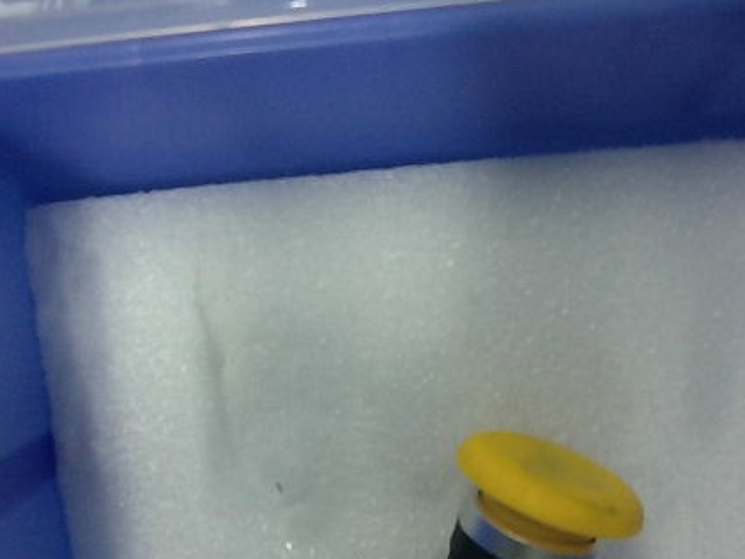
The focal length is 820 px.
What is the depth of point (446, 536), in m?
0.18
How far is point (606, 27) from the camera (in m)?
0.14
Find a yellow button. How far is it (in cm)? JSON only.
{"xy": [538, 478], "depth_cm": 15.4}
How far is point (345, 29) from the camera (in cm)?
14.1
